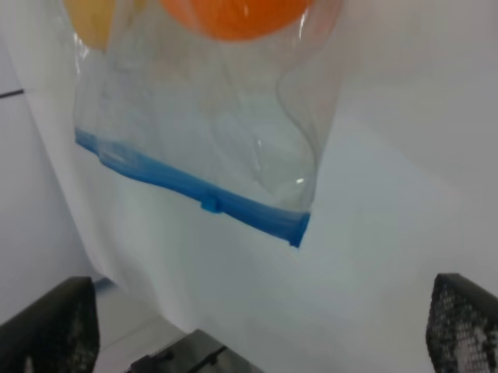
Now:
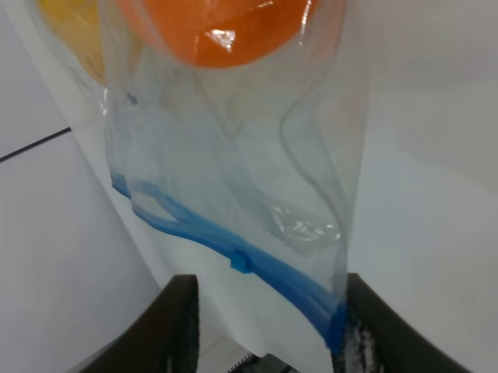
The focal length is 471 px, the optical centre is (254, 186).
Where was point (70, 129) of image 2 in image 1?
[23, 91]
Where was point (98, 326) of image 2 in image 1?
[18, 295]
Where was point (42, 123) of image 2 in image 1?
out of view
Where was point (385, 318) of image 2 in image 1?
on the gripper
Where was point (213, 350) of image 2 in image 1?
[129, 339]
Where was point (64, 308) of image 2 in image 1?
out of view
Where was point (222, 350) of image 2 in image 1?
[138, 341]
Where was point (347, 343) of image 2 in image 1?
on the gripper
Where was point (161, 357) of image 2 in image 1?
on the gripper
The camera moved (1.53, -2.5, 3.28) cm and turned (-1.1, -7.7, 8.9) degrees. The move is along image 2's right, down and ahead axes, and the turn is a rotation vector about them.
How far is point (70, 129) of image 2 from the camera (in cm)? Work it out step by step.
Same point in image 1: (23, 91)
Lens distortion: small
Without the rotation = (23, 91) rotated by (1.1, 7.7, -8.9) degrees = (85, 117)
Parallax in x = 85 − 70 = 15 px
Pixels from centre = 85 − 254 = -169 px
Depth = (focal length × move right − pixels from centre × move ahead) ÷ parallax = (471 × 1.53 − (-169) × 3.28) ÷ 15 = (720.63 − (-554.32)) ÷ 15 = 1274.95 ÷ 15 = 85.0 cm
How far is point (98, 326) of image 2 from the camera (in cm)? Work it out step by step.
Same point in image 1: (18, 295)
Lens distortion: small
Without the rotation = (18, 295) rotated by (1.1, 7.7, -8.9) degrees = (111, 308)
Parallax in y = 308 − 326 = -18 px
Pixels from centre = 308 − 186 = 122 px
Depth = (focal length × move down − pixels from centre × move ahead) ÷ parallax = (471 × (-2.5) − 122 × 3.28) ÷ (-18) = (-1177.5 − 400.16) ÷ (-18) = -1577.66 ÷ (-18) = 87.6 cm
